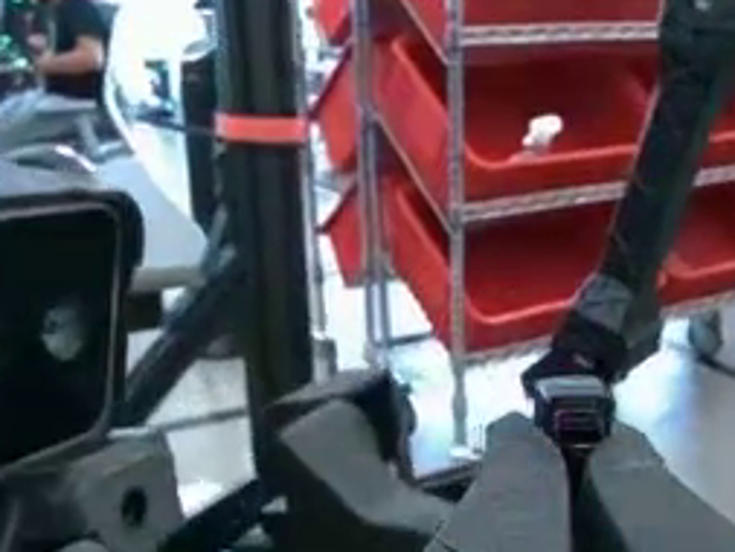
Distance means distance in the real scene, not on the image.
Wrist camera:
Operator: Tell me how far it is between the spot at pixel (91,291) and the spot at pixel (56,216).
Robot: 1.5 centimeters
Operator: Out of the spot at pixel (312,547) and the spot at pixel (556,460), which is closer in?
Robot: the spot at pixel (556,460)
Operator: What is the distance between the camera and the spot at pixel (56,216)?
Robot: 16.6 centimeters
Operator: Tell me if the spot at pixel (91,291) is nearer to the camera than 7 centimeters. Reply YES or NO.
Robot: NO
